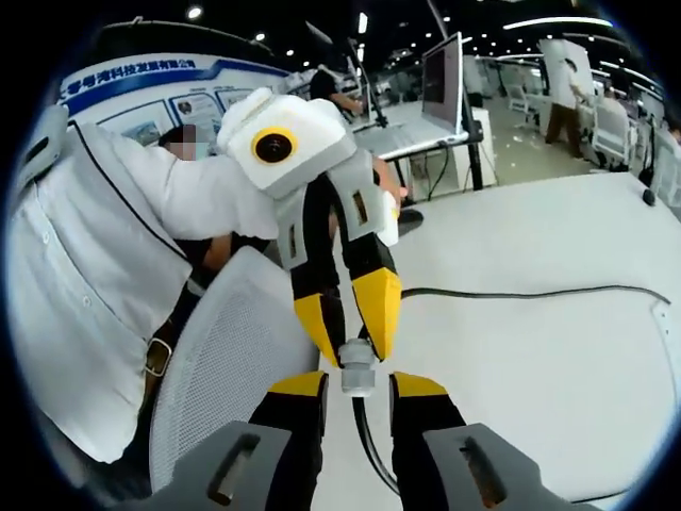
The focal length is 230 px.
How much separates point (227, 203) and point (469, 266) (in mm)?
370

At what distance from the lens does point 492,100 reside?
3.279m

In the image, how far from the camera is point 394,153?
1.401 ft

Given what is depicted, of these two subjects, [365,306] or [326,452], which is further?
[326,452]

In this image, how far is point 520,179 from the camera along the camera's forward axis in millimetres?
1705

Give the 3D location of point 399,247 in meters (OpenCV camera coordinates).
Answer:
(0.096, -0.033, 0.420)

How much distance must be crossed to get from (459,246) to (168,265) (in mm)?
454

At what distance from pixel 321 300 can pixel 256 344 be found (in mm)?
200

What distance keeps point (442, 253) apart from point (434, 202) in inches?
7.06

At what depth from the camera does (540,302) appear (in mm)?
230

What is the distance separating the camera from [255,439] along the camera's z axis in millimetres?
51

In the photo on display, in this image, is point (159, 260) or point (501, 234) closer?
point (159, 260)

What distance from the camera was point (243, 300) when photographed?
290 millimetres

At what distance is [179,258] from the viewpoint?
0.249 metres

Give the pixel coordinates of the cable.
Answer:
[362, 437]

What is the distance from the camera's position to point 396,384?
90 millimetres

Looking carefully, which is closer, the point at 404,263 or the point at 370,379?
the point at 370,379

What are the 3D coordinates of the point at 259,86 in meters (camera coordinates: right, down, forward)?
(-1.357, -2.692, 2.408)
